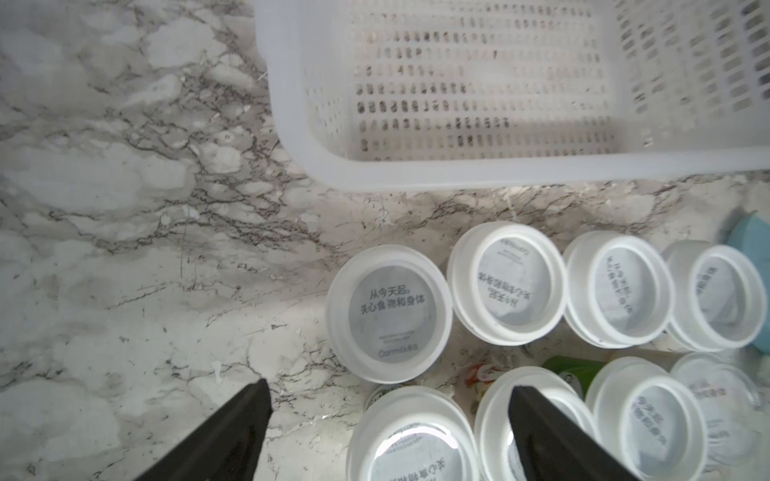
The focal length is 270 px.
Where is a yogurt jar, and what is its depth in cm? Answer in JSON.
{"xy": [389, 299], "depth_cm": 15.7}
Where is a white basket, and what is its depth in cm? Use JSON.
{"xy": [423, 94], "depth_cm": 24.4}
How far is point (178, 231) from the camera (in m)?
0.203
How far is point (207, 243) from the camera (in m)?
0.205
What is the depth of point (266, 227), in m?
0.213
